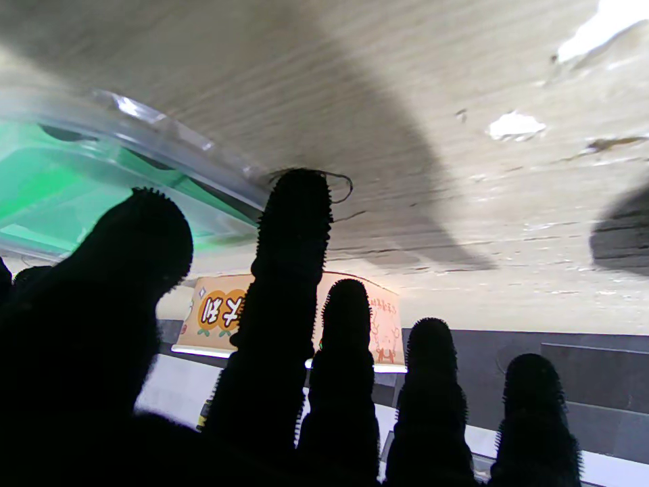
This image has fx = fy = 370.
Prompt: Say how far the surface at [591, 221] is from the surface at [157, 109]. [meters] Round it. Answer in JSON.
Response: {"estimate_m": 0.13}

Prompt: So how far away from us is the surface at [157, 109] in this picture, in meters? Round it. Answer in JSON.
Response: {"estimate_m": 0.08}

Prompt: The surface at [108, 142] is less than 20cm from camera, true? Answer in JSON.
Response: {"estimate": true}

